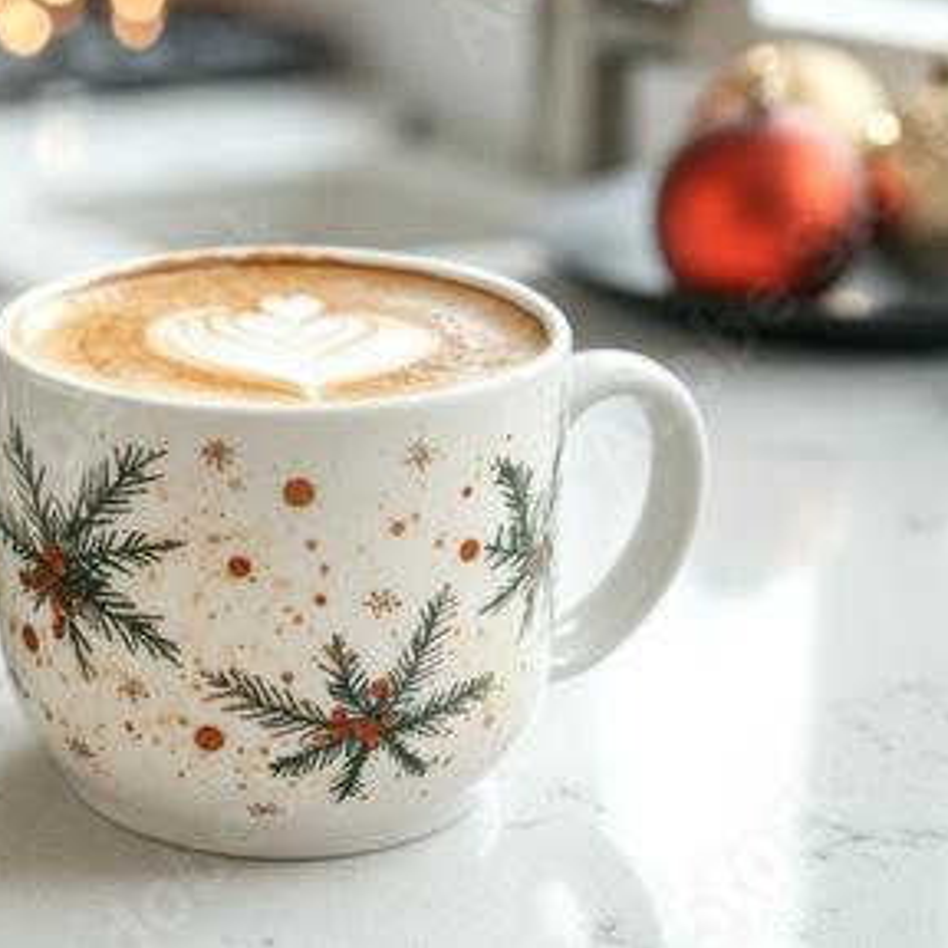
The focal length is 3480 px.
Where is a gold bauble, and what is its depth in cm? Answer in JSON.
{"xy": [804, 87], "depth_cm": 115.3}
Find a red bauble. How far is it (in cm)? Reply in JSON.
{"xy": [762, 205], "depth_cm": 106.6}
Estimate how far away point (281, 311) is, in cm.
77.1
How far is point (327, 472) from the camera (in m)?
0.70
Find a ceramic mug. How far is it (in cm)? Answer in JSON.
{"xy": [301, 538], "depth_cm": 70.6}
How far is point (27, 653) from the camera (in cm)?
74.4
